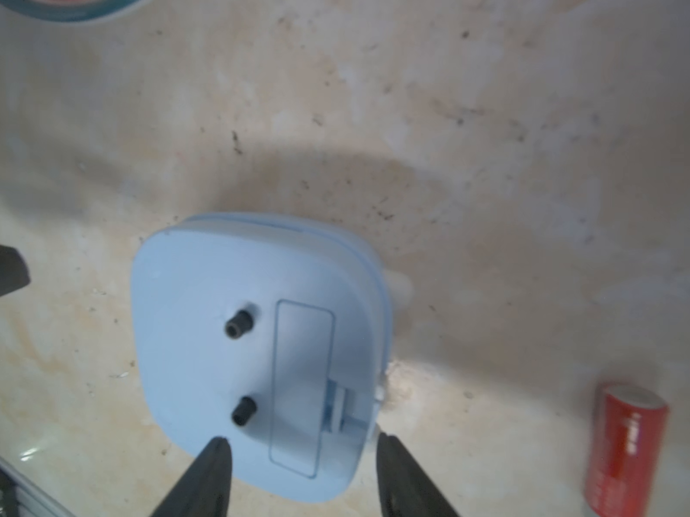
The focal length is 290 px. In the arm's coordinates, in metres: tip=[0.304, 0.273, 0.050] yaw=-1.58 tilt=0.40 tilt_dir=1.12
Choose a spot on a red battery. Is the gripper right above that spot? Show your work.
Red battery: at (624, 448)
Where the gripper would land: (306, 441)
Gap right in the image ≈ 0.092 m
Gap up in the image ≈ 0.003 m
Image right, in the arm's axes = (cos(yaw), sin(yaw)) = (cos(-1.58), sin(-1.58)) = (-0.009, -1.000)
Image up, in the arm's axes = (-sin(yaw), cos(yaw)) = (1.000, -0.009)
Move = gap right · image right + gap up · image up = 0.092 · (-0.009, -1.000) + 0.003 · (1.000, -0.009) = (0.002, -0.092) m
New position = tip + move = (0.304, 0.273) + (0.002, -0.092) = (0.306, 0.181) m
Length of the move = √(0.002² + (-0.092)²) = 0.092 m
Lined up (within 0.02 m)? 0.092 ≥ 0.02, so no
